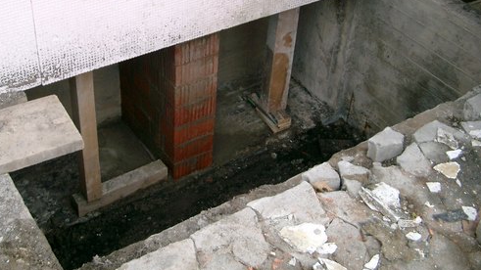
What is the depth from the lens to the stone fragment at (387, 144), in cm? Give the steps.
Edges: (367, 144), (404, 144)
Actual size across the line of sight: about 14.6 cm
Size in pixels = 404 - 367 = 37 px
Focal length: about 630 px
Depth = focal length * actual size / size in pixels = 630 * 14.6 / 37 = 248.6 cm
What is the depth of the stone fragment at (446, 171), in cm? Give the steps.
Edges: (433, 168), (460, 168)
Actual size across the line of sight: about 10.7 cm
Size in pixels = 460 - 433 = 27 px
Depth = focal length * actual size / size in pixels = 630 * 10.7 / 27 = 249.7 cm
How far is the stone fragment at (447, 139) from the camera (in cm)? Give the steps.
Edges: (436, 135), (459, 148)
Actual size across the line of sight: about 10.7 cm
Size in pixels = sqrt((459 - 436)^2 + (148 - 135)^2) = 26 px
Depth = focal length * actual size / size in pixels = 630 * 10.7 / 26 = 259.3 cm
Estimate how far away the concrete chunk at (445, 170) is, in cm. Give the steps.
Edges: (433, 168), (460, 168)
Actual size across the line of sight: about 10.7 cm
Size in pixels = 460 - 433 = 27 px
Depth = focal length * actual size / size in pixels = 630 * 10.7 / 27 = 249.7 cm
